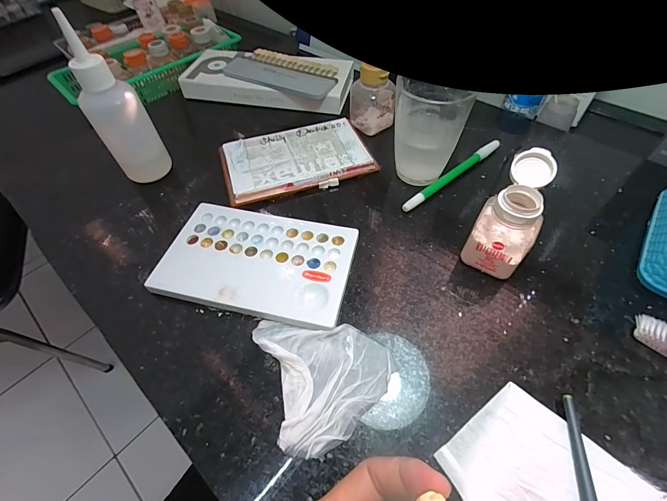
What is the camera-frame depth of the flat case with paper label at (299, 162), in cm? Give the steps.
Edge pixels: (223, 177), (365, 145)
Actual span across the line of sight ≈ 15.4 cm
Apparent span = √((365 − 223)² + (177 − 145)²) = 146 px
Focal length ≈ 330 px
Depth = focal length × actual span ÷ apparent span = 330 × 15.4 ÷ 146 = 34.8 cm
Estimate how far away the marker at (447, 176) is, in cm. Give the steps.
Edge pixels: (402, 210), (499, 141)
Actual span across the line of sight ≈ 12.0 cm
Apparent span = √((499 − 402)² + (210 − 141)²) = 119 px
Depth = focal length × actual span ÷ apparent span = 330 × 12.0 ÷ 119 = 33.3 cm
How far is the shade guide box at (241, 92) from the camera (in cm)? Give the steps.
Edge pixels: (183, 72), (350, 90)
Actual span across the line of sight ≈ 22.1 cm
Apparent span = √((350 − 183)² + (90 − 72)²) = 168 px
Depth = focal length × actual span ÷ apparent span = 330 × 22.1 ÷ 168 = 43.4 cm
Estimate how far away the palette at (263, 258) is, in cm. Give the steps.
Edge pixels: (170, 243), (347, 282)
Actual span across the line of sight ≈ 15.0 cm
Apparent span = √((347 − 170)² + (282 − 243)²) = 181 px
Depth = focal length × actual span ÷ apparent span = 330 × 15.0 ÷ 181 = 27.3 cm
